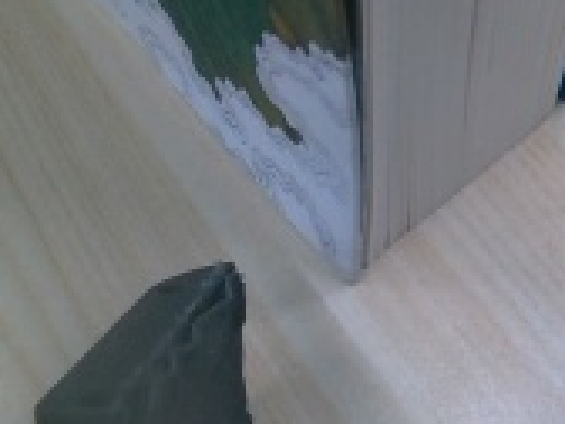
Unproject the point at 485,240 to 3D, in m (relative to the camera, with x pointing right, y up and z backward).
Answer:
(0.033, -0.005, -0.117)

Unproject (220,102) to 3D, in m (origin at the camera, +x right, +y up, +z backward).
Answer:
(-0.010, 0.018, -0.129)

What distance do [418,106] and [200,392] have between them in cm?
4.7

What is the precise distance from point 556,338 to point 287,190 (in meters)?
0.049

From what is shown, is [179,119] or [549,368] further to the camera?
[179,119]

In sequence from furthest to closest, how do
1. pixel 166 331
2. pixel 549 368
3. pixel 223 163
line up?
1. pixel 223 163
2. pixel 549 368
3. pixel 166 331

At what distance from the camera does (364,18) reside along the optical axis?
0.081 meters

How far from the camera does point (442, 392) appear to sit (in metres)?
0.104

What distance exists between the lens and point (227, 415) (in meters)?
0.090

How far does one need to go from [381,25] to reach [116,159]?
6.9cm

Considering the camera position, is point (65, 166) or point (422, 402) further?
point (65, 166)

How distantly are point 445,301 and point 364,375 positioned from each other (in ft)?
0.057

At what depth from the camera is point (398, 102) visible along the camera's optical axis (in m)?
0.095

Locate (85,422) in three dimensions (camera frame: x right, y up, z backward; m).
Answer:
(-0.016, -0.018, -0.064)

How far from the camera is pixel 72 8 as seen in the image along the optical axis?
164 mm

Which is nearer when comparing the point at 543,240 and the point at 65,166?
the point at 543,240

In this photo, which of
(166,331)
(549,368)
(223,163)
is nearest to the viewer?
(166,331)

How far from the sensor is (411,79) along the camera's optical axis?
0.095 m

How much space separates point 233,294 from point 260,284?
0.102 feet

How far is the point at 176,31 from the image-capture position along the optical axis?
0.429ft

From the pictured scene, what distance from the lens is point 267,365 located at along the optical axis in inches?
4.40

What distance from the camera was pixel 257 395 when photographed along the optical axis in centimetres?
10.9

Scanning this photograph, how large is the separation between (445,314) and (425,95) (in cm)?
3.4
